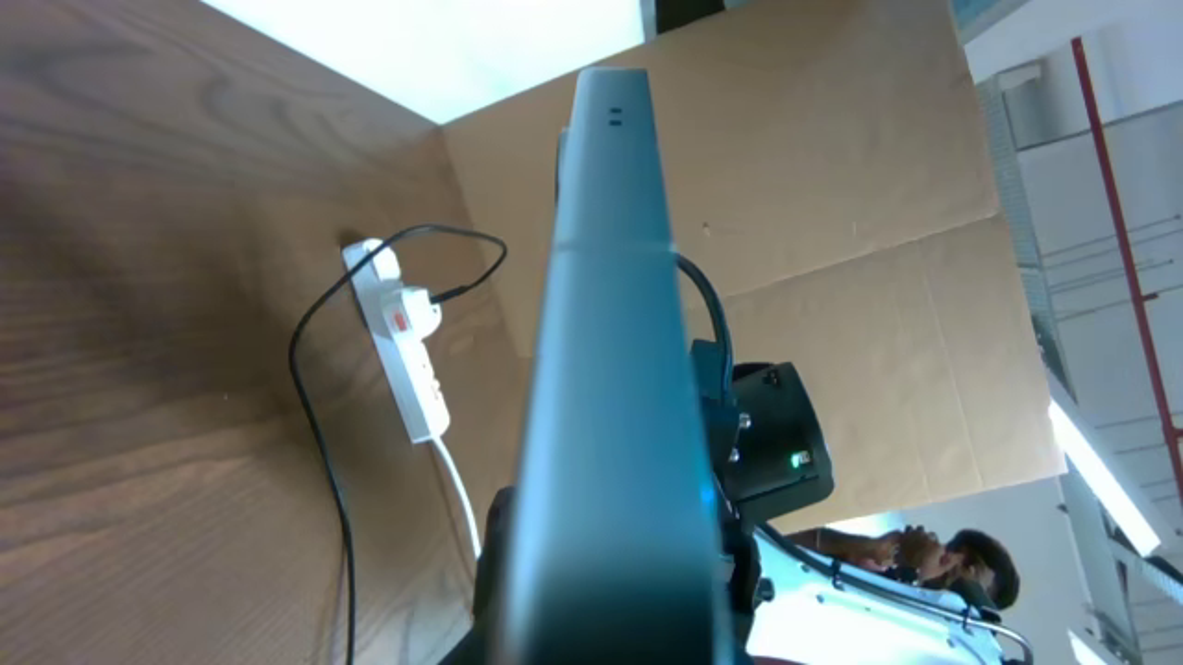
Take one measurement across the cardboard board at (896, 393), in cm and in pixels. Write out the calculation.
Actual span ~ 39.1 cm
Opposite edges: (864, 258), (923, 504)
Span in the image = sqrt((923 - 864)**2 + (504 - 258)**2) = 253 px
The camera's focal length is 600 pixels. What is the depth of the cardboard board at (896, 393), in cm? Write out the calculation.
Depth = focal length * actual span / span in the image = 600 * 39.1 / 253 = 92.7 cm
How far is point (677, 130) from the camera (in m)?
0.918
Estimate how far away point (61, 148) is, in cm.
32.6
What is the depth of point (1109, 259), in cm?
297.2
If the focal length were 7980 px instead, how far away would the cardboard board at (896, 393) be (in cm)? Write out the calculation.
Depth = focal length * actual span / span in the image = 7980 * 39.1 / 253 = 1233.3 cm
